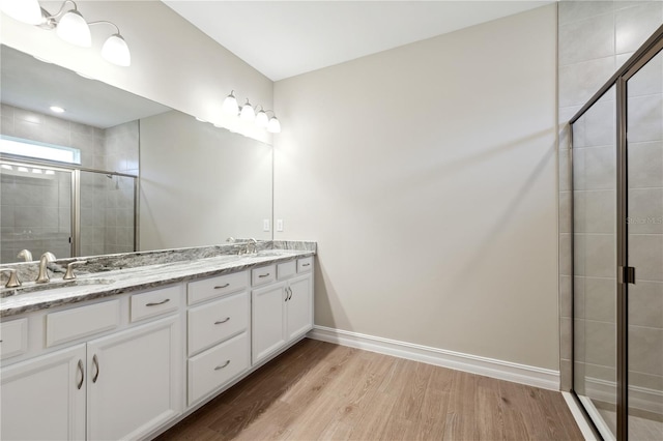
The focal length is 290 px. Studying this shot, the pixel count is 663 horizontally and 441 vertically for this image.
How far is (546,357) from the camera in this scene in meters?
2.02

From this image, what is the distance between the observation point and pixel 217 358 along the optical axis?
69.7 inches

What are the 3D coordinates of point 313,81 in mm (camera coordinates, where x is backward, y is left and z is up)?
(-2891, 184, 1411)

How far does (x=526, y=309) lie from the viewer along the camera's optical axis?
2082 millimetres

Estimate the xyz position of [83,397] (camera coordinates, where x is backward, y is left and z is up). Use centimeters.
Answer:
(-118, 103, -73)

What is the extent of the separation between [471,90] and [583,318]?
177 centimetres

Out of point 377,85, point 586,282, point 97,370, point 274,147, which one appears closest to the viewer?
point 97,370

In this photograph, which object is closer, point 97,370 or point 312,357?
point 97,370

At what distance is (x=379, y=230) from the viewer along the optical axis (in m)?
2.57

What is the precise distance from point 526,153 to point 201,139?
8.26 feet

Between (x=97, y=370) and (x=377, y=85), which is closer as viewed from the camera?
(x=97, y=370)

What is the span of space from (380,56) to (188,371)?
9.26ft

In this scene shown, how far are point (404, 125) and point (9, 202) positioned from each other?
8.35 ft

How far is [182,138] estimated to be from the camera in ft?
7.21

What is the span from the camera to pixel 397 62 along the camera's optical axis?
8.27ft

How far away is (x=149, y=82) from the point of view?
6.39 ft

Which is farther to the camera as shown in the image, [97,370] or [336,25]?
[336,25]

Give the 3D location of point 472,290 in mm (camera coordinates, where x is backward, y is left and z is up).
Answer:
(-2244, -1112, -550)

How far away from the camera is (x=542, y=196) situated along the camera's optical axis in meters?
2.03

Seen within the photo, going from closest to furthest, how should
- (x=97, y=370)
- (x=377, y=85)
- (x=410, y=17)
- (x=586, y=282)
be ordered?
1. (x=97, y=370)
2. (x=586, y=282)
3. (x=410, y=17)
4. (x=377, y=85)

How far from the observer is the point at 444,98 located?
233 centimetres

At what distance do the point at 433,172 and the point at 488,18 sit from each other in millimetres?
1196

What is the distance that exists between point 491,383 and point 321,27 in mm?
3003
